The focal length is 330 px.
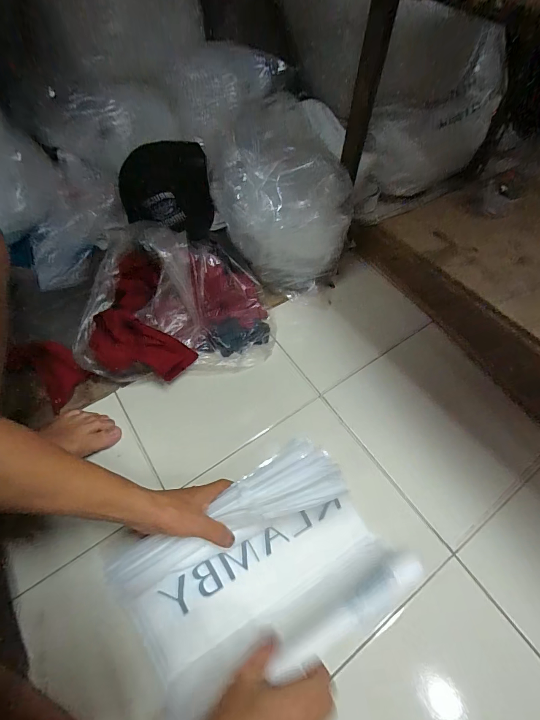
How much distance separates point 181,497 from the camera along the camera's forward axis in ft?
1.332

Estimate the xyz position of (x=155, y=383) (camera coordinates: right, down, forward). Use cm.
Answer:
(-20.9, 4.3, 60.5)

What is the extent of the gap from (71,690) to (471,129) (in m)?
1.310

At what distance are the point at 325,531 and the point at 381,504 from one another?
12.4 cm

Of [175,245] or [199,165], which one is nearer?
[175,245]

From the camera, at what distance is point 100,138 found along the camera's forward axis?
72.0 cm

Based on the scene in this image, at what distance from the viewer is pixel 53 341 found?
69.4 centimetres

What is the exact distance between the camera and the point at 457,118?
81.4 centimetres

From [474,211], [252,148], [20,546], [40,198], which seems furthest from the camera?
[474,211]

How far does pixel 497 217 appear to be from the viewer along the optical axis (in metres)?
0.844

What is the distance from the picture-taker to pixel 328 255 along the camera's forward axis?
25.16 inches

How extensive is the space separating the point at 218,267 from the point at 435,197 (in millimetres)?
705

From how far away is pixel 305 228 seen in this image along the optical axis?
1.939ft

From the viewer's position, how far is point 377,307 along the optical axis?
708 millimetres

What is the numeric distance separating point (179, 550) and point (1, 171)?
0.759 meters

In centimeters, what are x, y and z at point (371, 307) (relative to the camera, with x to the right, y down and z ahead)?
(21.7, -11.2, 71.2)

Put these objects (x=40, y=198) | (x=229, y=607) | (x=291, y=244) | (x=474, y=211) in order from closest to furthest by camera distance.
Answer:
(x=229, y=607), (x=291, y=244), (x=40, y=198), (x=474, y=211)

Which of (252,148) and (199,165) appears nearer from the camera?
(252,148)

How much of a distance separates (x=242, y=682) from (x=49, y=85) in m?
0.976

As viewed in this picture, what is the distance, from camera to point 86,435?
21.14 inches

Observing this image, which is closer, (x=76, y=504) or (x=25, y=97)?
(x=76, y=504)

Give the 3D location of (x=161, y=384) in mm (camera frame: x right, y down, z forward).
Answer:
(-198, 45, 607)

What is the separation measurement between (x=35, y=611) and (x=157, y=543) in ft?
0.652
